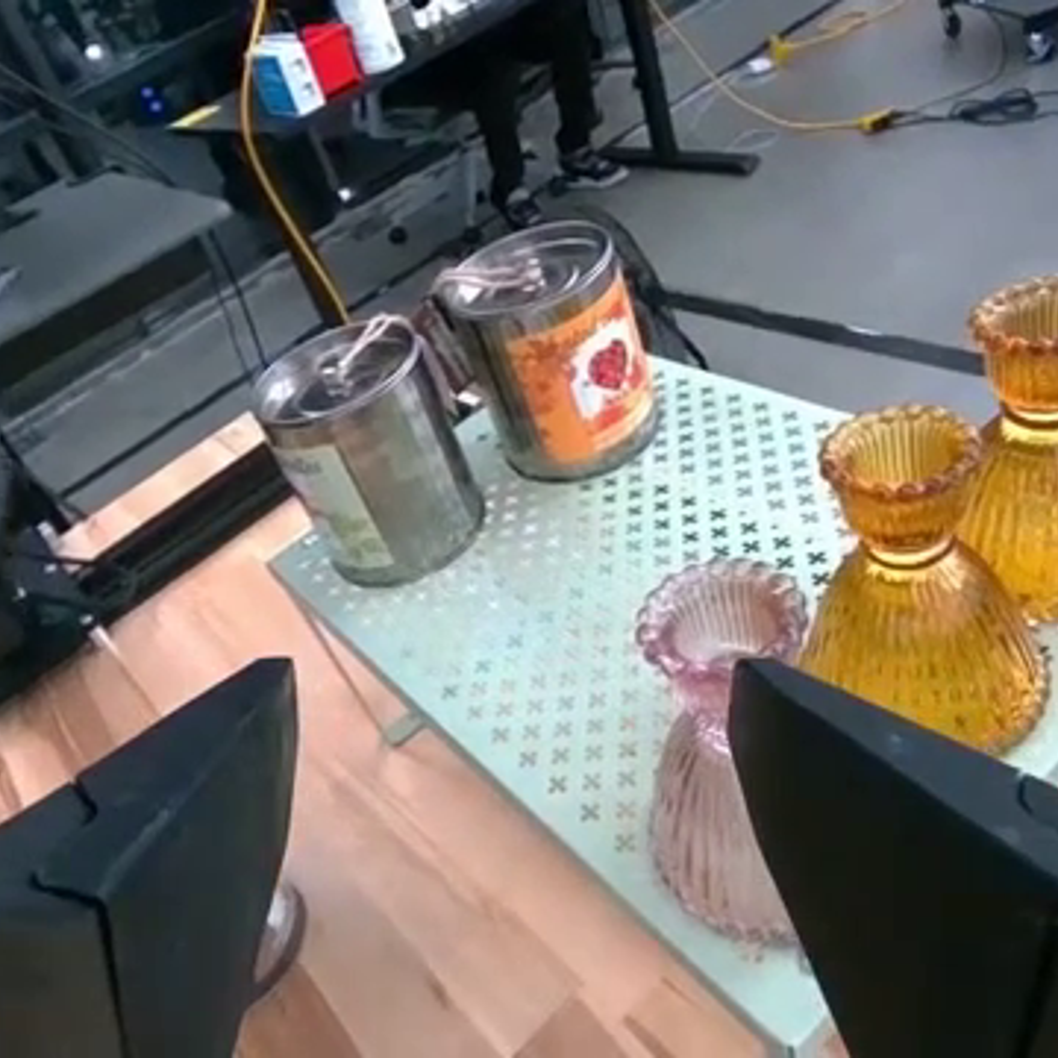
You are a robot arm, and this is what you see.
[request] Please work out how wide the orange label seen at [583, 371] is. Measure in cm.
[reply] 5.7
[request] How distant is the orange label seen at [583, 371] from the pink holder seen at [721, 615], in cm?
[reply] 19.4
